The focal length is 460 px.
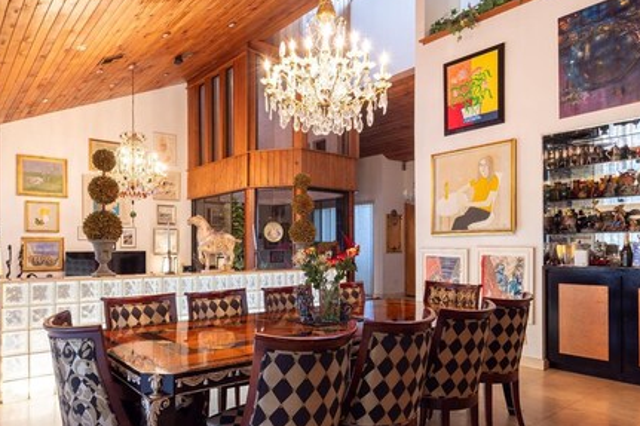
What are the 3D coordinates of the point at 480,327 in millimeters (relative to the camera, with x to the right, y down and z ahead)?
(894, 656, 2669)

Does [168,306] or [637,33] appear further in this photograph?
[637,33]

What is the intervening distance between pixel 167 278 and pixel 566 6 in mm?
4943

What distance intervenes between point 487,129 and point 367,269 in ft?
18.1

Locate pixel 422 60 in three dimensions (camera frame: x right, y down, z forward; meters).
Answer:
(1.31, -2.00, 6.45)

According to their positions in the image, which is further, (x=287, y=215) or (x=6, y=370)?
(x=287, y=215)

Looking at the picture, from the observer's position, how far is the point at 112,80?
269 inches

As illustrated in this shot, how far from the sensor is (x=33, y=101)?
20.5 ft

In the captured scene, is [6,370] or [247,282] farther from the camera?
[247,282]

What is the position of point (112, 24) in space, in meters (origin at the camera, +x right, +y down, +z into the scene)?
(-2.17, -1.95, 4.67)

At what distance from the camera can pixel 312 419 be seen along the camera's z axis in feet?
5.86

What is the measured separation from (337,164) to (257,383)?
6.73 meters

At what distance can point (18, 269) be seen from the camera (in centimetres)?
686

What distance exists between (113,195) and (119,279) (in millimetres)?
844

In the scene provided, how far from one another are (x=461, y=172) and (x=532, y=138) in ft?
2.78

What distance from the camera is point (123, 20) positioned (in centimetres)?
470

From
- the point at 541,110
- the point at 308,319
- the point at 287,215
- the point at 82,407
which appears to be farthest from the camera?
the point at 287,215

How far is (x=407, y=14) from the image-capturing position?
9222 mm

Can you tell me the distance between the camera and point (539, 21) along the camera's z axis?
5418 millimetres

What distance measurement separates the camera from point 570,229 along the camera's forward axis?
5249 millimetres

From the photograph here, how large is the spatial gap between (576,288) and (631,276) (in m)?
0.48

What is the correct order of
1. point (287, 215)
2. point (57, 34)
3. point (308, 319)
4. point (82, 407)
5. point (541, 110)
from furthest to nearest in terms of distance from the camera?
point (287, 215), point (541, 110), point (57, 34), point (308, 319), point (82, 407)

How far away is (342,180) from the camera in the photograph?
27.3 feet
